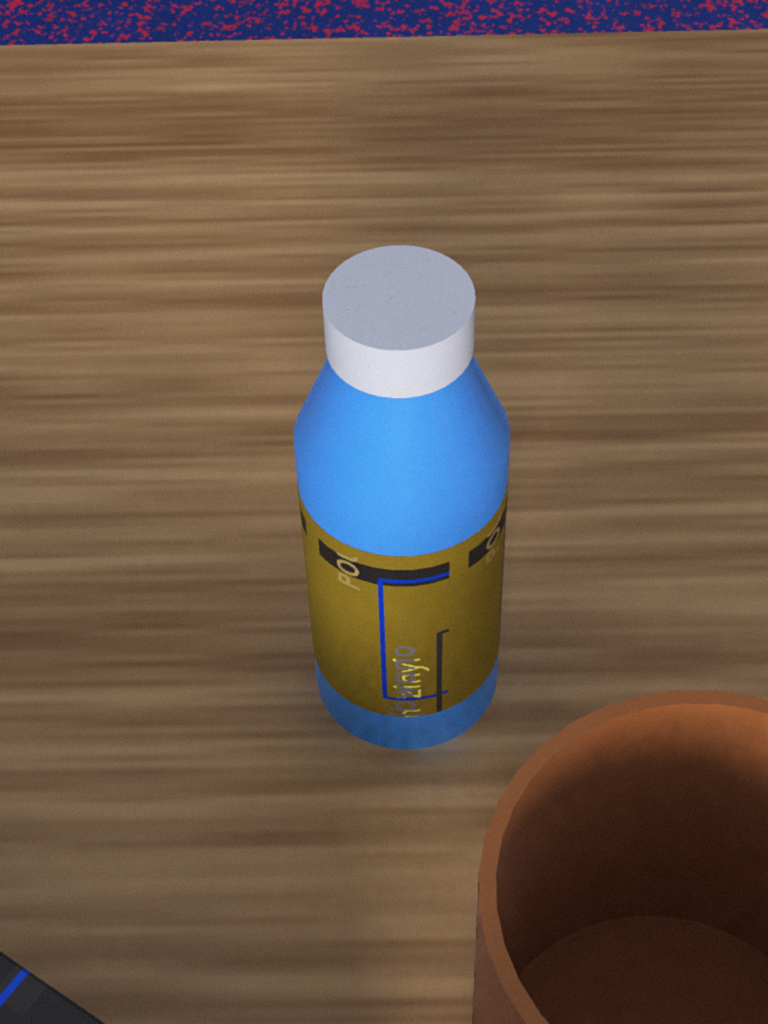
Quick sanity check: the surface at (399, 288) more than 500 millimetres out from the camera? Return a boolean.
False
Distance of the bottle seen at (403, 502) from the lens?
Around 338 millimetres.
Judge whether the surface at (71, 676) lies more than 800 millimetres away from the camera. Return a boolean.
False
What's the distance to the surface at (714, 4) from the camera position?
Around 1731 millimetres.
